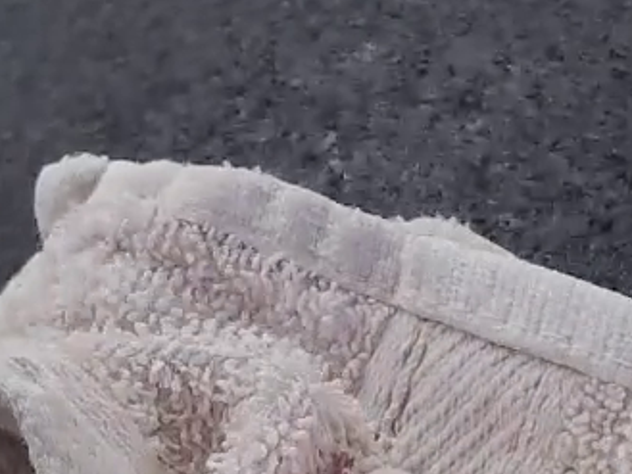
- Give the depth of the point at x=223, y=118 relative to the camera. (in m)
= 0.191
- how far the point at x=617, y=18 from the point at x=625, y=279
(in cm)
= 5.4
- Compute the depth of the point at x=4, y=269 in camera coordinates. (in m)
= 0.190
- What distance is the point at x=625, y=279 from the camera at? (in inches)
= 5.5
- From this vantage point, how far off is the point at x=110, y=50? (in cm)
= 21.9
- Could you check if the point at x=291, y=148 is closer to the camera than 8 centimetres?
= No.
